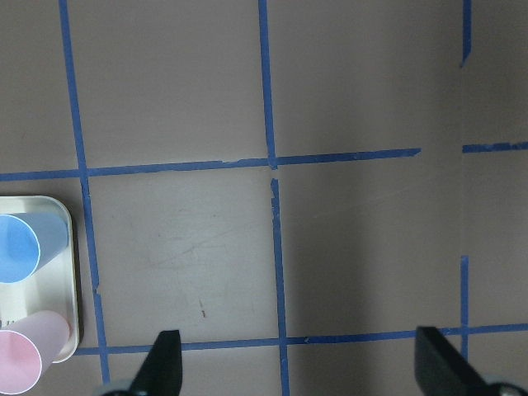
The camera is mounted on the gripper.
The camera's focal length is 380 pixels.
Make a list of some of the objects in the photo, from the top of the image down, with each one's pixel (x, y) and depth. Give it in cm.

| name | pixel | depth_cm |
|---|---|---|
| blue plastic cup | [29, 241] | 47.3 |
| white tray | [53, 287] | 49.8 |
| pink plastic cup | [29, 345] | 47.0 |

